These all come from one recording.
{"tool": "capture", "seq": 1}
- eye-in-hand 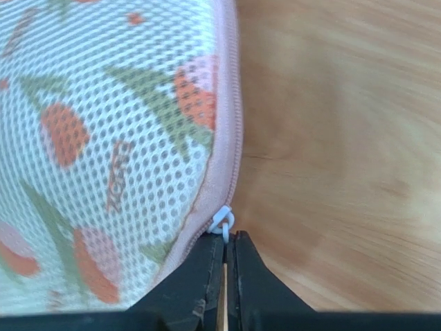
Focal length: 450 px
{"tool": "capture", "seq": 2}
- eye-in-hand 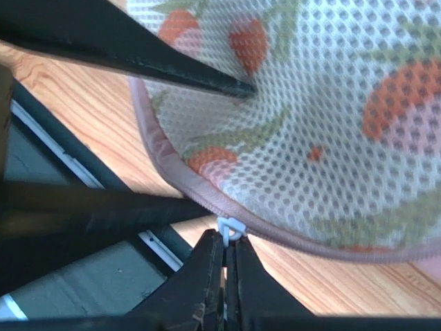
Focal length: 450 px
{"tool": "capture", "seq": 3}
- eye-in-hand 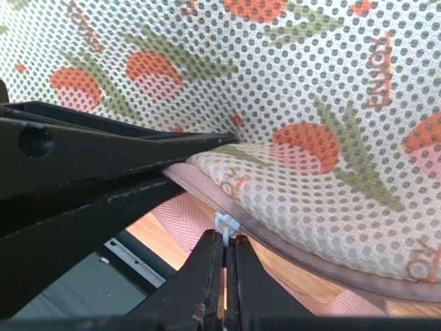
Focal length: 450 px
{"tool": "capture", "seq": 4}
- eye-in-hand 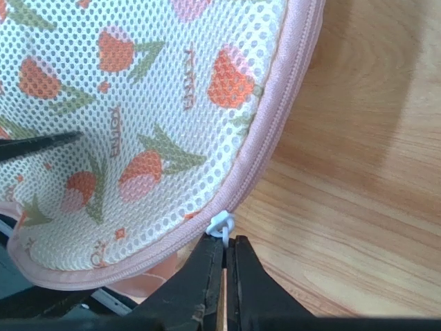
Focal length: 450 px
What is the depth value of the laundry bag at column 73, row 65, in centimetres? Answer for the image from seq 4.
Depth: 19 centimetres.
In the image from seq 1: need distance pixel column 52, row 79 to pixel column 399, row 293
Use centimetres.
Around 15 centimetres.
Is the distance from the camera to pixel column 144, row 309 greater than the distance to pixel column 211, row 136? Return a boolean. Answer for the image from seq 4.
False
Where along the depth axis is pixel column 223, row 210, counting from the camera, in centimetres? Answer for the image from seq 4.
Roughly 14 centimetres from the viewpoint.
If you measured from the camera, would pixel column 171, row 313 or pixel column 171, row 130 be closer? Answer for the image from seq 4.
Pixel column 171, row 313 is closest.
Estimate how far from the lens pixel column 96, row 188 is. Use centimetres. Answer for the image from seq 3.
Roughly 12 centimetres from the viewpoint.
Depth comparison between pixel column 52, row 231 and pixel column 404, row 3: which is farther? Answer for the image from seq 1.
Farther: pixel column 404, row 3
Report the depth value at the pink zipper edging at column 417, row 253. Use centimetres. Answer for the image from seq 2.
Roughly 11 centimetres from the viewpoint.
